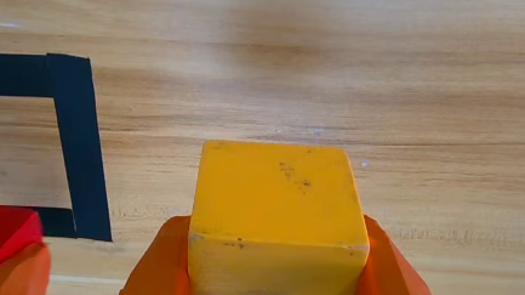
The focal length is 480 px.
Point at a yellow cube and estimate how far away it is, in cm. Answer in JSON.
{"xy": [279, 247], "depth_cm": 11.0}
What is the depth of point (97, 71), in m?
0.216
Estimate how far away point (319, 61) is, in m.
0.208
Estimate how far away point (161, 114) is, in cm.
22.5
